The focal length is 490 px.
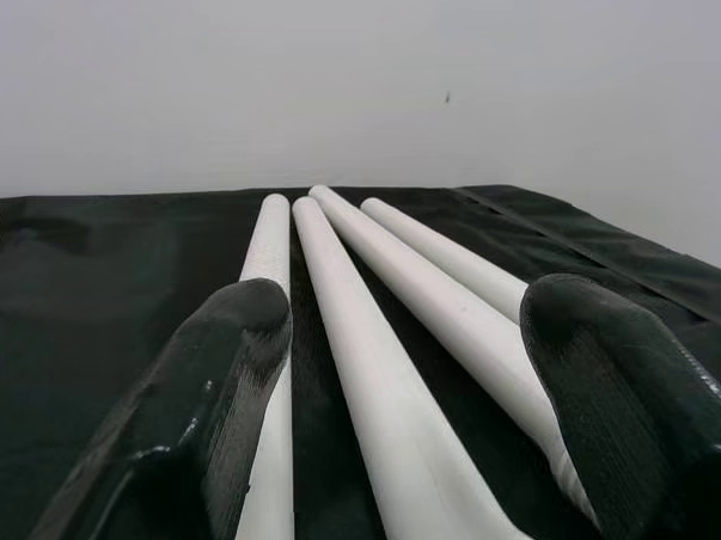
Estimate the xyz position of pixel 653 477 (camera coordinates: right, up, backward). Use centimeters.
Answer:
(3.6, -2.6, -6.0)

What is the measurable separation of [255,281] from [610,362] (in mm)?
62

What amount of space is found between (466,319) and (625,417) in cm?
17.7

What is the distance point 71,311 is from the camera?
27.8 centimetres

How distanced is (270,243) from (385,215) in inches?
4.87

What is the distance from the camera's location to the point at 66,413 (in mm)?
205

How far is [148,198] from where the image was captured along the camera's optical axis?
0.458 m

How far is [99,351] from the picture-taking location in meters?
0.245

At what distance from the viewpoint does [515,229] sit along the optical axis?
482mm

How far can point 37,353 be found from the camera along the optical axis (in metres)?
0.242

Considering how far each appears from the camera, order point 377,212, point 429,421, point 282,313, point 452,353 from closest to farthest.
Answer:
point 282,313 → point 429,421 → point 452,353 → point 377,212

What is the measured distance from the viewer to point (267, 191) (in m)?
0.515

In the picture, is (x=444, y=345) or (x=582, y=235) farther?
(x=582, y=235)

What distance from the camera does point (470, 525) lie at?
0.136 m

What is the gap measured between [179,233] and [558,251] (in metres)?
0.325

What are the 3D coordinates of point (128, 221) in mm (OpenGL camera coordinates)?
(-193, 40, -409)

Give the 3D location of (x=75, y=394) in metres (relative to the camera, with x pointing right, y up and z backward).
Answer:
(-0.125, -0.055, -0.216)

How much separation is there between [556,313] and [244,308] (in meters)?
0.052

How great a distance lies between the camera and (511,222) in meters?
0.504

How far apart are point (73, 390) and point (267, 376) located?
0.586 feet

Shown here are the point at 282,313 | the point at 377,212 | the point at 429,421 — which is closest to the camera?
the point at 282,313

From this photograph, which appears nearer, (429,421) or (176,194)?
(429,421)

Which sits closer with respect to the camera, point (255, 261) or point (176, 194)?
point (255, 261)
